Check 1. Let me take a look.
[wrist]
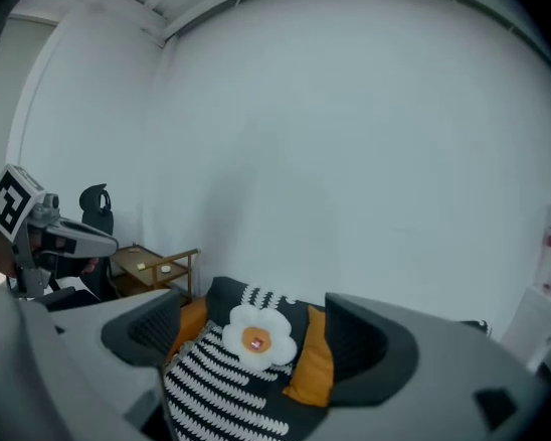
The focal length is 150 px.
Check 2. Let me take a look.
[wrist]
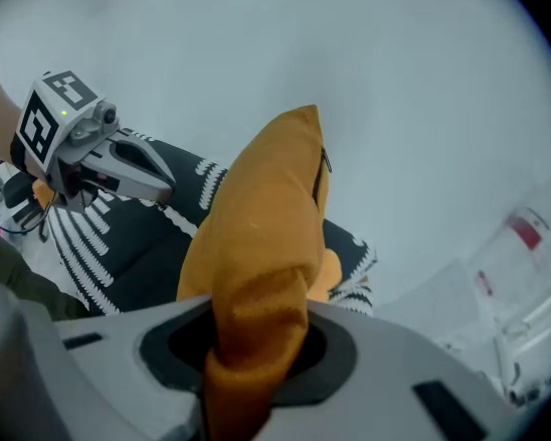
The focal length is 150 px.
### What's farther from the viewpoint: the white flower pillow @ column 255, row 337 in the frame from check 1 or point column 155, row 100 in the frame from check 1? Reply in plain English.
From the camera's viewpoint, the farther of the white flower pillow @ column 255, row 337 in the frame from check 1 and point column 155, row 100 in the frame from check 1 is point column 155, row 100 in the frame from check 1.

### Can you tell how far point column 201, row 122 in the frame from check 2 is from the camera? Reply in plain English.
The distance between the camera and point column 201, row 122 in the frame from check 2 comes out to 0.493m.

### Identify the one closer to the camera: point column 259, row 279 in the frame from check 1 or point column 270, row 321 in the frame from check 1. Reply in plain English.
Weighing point column 259, row 279 in the frame from check 1 against point column 270, row 321 in the frame from check 1 for camera distance, the nearer is point column 270, row 321 in the frame from check 1.

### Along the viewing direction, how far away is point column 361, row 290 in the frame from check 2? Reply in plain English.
The camera is separated from point column 361, row 290 in the frame from check 2 by 0.503m.

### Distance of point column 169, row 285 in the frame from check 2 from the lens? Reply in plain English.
Point column 169, row 285 in the frame from check 2 has a depth from the camera of 0.427m.

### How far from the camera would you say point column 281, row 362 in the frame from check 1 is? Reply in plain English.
The camera is separated from point column 281, row 362 in the frame from check 1 by 0.487m.

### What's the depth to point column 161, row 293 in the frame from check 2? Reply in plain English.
The camera sees point column 161, row 293 in the frame from check 2 at a depth of 0.395m.

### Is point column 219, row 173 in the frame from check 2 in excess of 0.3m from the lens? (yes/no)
Yes.

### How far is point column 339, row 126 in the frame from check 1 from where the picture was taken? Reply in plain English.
Looking through the camera, point column 339, row 126 in the frame from check 1 is about 0.557m away.

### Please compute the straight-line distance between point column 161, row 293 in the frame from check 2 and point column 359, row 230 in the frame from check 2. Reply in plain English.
Measured point to point, point column 161, row 293 in the frame from check 2 and point column 359, row 230 in the frame from check 2 are 0.725m apart.

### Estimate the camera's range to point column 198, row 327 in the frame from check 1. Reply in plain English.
Point column 198, row 327 in the frame from check 1 appears at a camera distance of 0.597m.

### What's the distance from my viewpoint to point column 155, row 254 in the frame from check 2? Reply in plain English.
Point column 155, row 254 in the frame from check 2 lies at roughly 0.472m from the camera.

